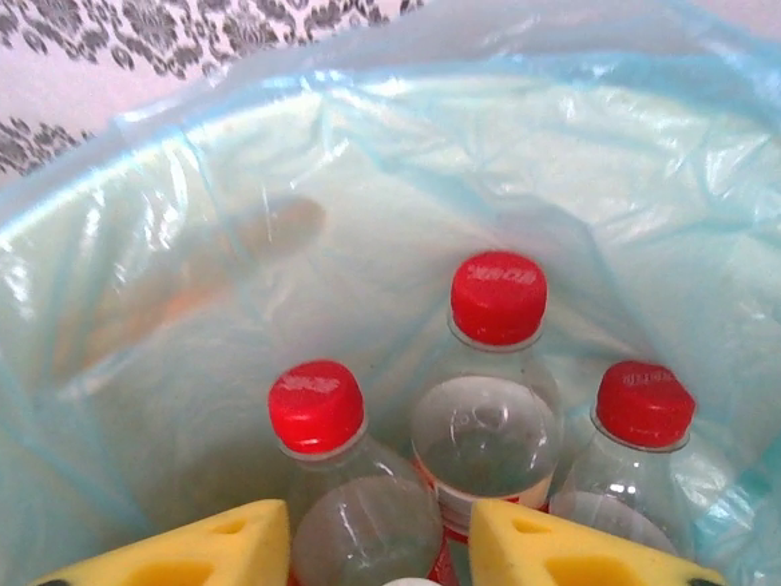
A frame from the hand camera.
Moving straight along its axis, the tool tip reaches the level of the light turquoise bag at (149, 335) after 51 millimetres.
The up/down move of the end effector in its own frame that lines it up with the light turquoise bag at (149, 335) is 12 millimetres up.
With the gripper as reference, the light turquoise bag at (149, 335) sits to the left.
